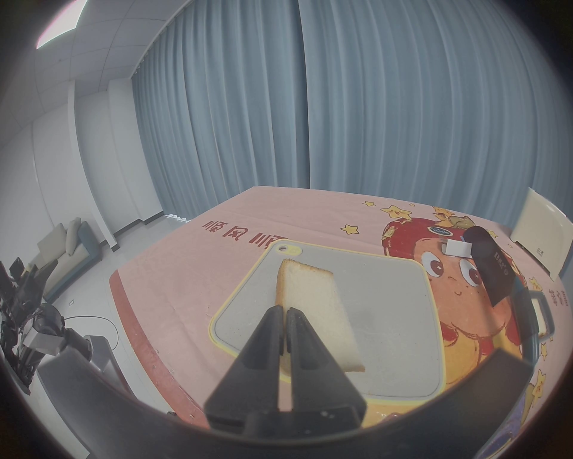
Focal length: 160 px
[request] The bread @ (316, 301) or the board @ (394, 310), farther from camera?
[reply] board
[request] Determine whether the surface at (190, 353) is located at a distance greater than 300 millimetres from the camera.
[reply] no
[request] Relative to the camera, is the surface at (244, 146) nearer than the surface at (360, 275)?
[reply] no
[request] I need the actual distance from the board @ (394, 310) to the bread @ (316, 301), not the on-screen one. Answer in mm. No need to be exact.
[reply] 118
